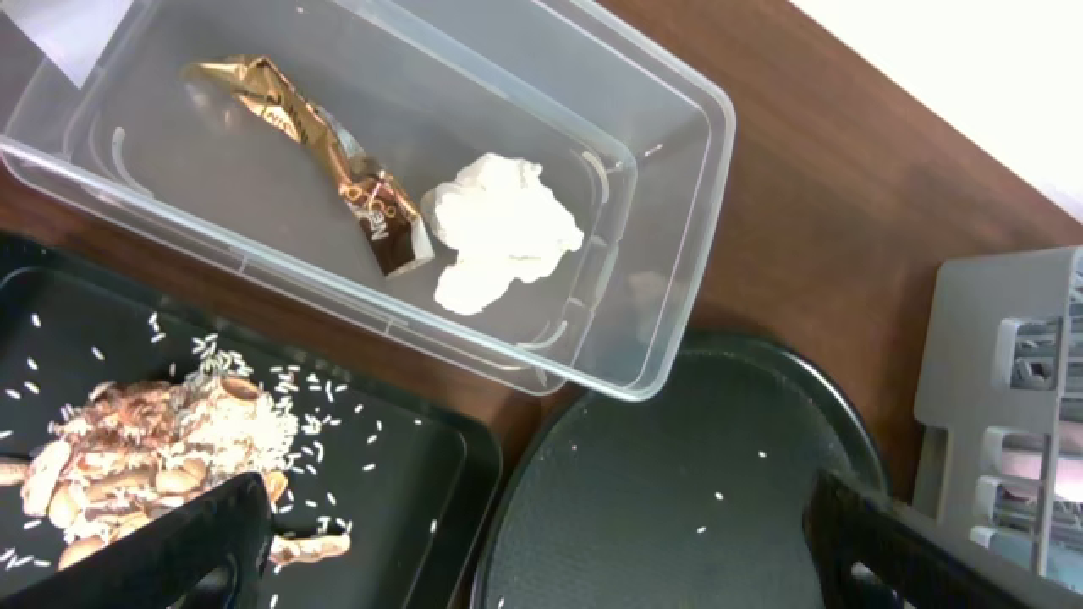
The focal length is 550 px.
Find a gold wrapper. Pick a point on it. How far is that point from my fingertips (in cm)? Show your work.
Where the fingertips would meet: at (536, 499), depth ≈ 9.5 cm
Gold wrapper: at (374, 195), depth ≈ 30.2 cm
Forward = object depth - fingertip depth = 30.2 - 9.5 = 20.7 cm
Right of the fingertips ≈ -9.1 cm
Down from the fingertips ≈ -9.4 cm
Straight-line distance = sqrt(forward^2 + right^2 + down^2) = sqrt(20.7^2 + (-9.1)^2 + (-9.4)^2) = 24.5 cm
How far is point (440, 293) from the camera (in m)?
0.330
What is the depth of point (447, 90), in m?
0.359
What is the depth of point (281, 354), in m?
0.305
